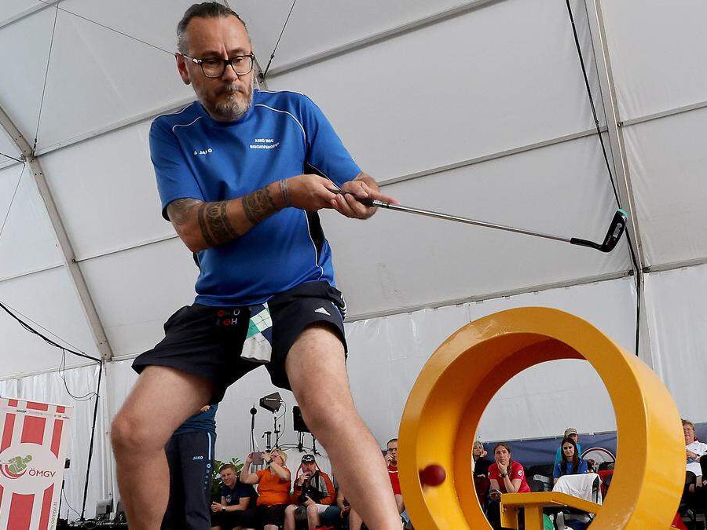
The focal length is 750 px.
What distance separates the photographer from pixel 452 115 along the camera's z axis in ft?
28.7

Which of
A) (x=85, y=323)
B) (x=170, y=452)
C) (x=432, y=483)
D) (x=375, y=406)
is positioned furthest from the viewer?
(x=85, y=323)

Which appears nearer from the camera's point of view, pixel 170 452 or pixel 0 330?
pixel 170 452

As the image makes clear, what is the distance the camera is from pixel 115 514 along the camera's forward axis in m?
11.0

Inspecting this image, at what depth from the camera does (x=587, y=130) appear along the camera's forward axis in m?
8.40

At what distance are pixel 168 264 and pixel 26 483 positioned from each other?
543 centimetres

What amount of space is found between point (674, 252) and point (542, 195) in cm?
172

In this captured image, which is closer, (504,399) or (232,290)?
(232,290)

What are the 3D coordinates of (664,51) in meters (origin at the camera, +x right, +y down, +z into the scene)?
(3.35, -2.30, 7.86)

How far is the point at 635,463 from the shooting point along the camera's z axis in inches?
50.2

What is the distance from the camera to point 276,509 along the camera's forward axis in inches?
322

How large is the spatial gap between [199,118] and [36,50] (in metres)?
9.17

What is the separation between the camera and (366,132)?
9.15 m

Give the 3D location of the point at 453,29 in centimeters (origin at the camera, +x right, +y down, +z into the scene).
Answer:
(113, -266, 836)

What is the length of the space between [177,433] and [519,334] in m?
3.92

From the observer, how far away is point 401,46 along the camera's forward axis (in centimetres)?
860

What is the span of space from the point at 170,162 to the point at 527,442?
792cm

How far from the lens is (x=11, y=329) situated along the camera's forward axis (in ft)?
42.1

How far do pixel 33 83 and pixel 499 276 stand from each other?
6.80m

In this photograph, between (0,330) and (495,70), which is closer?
(495,70)

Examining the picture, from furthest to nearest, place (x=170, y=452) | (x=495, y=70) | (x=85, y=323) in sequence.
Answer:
(x=85, y=323), (x=495, y=70), (x=170, y=452)

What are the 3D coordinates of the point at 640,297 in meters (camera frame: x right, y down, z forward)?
(3.45, 0.39, 8.79)

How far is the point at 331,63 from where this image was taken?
893 centimetres
